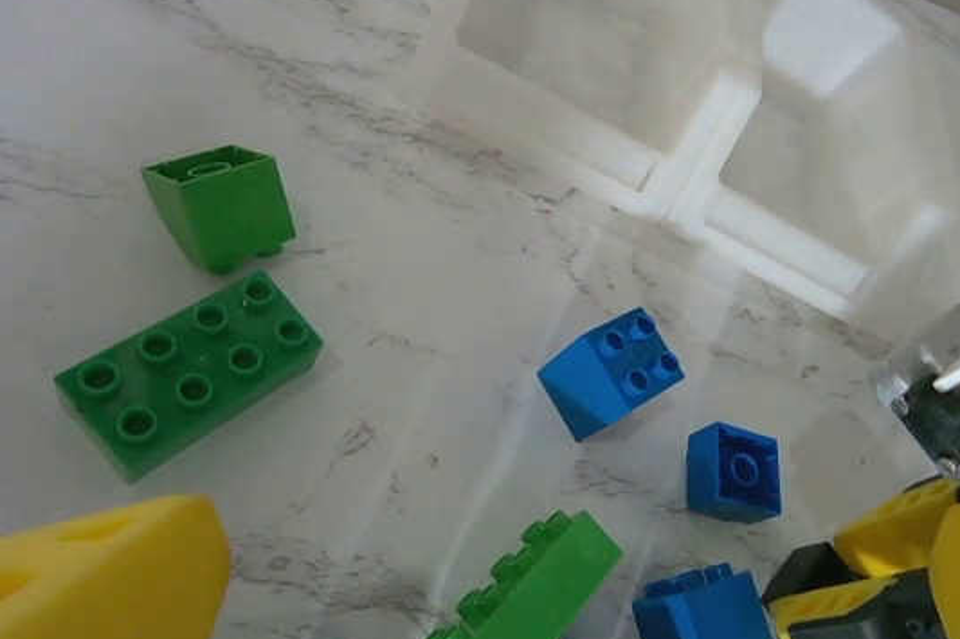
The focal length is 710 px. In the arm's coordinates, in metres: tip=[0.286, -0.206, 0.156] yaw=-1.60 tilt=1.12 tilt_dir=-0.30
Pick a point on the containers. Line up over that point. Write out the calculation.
Containers: pixel (719, 121)
Going straight down, the gripper lands at: (337, 633)
Error right in the image: about 0.104 m
Error up in the image: about 0.198 m
Image right, in the arm's axes = (cos(yaw), sin(yaw)) = (cos(-1.60), sin(-1.60)) = (-0.029, -1.000)
Image up, in the arm's axes = (-sin(yaw), cos(yaw)) = (1.000, -0.029)
Move = error right * image right + error up * image up = 0.104 * (-0.029, -1.000) + 0.198 * (1.000, -0.029) = (0.195, -0.110) m
Target = tip + move = (0.286, -0.206) + (0.195, -0.110) = (0.481, -0.316) m
Length of the move = sqrt(0.195^2 + (-0.110)^2) = 0.224 m
Already lined up (within 0.02 m)? 0.224 >= 0.02, so no
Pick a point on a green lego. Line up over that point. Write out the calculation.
Green lego: pixel (519, 607)
Going straight down, the gripper lands at: (337, 633)
Error right in the image: about 0.043 m
Error up in the image: about 0.008 m
Image right, in the arm's axes = (cos(yaw), sin(yaw)) = (cos(-1.60), sin(-1.60)) = (-0.029, -1.000)
Image up, in the arm's axes = (-sin(yaw), cos(yaw)) = (1.000, -0.029)
Move = error right * image right + error up * image up = 0.043 * (-0.029, -1.000) + 0.008 * (1.000, -0.029) = (0.007, -0.043) m
Target = tip + move = (0.286, -0.206) + (0.007, -0.043) = (0.293, -0.249) m
Length of the move = sqrt(0.007^2 + (-0.043)^2) = 0.044 m
Already lined up (within 0.02 m)? 0.044 >= 0.02, so no
